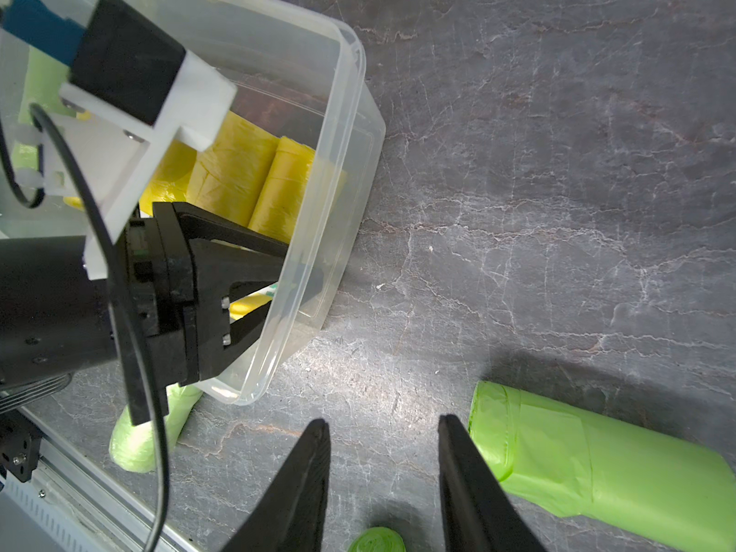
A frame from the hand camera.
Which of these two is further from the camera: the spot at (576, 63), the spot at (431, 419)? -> spot at (431, 419)
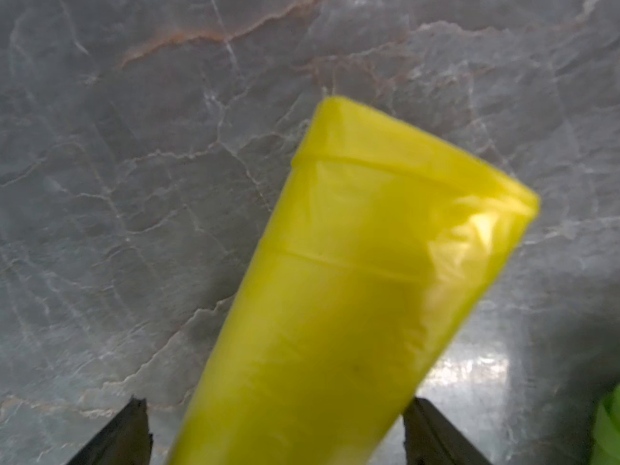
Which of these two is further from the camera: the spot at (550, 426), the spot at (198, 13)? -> spot at (550, 426)
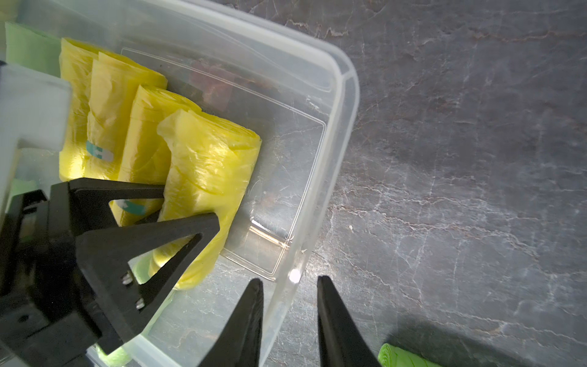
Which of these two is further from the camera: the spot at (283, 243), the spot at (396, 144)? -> spot at (283, 243)
